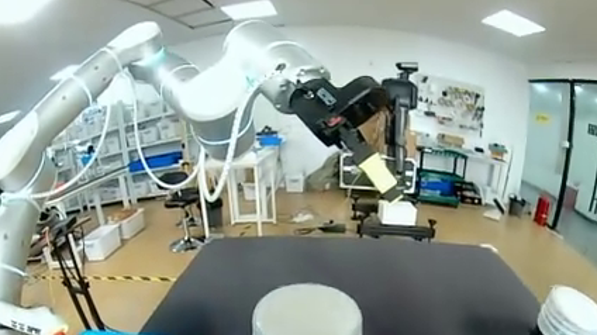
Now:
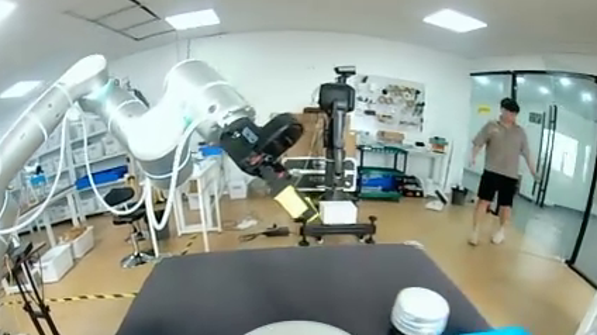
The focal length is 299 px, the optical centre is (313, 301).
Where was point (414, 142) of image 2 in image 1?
[474, 148]
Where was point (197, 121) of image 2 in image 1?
[263, 80]
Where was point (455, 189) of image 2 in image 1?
[513, 199]
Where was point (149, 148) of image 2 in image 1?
[205, 110]
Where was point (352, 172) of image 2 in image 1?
[412, 173]
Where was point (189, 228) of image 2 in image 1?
[243, 218]
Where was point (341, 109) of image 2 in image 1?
[403, 105]
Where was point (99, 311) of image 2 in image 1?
[142, 293]
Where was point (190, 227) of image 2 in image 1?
[244, 216]
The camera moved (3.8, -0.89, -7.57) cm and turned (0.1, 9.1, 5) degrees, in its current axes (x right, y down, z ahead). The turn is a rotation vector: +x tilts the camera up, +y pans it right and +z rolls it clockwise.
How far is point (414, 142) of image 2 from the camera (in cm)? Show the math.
In image 1: (474, 148)
Lens distortion: too large to triangulate
Depth by eye ≈ 392.3 cm
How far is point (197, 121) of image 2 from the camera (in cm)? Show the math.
In image 1: (263, 80)
Lens distortion: too large to triangulate
Depth by eye ≈ 37.9 cm
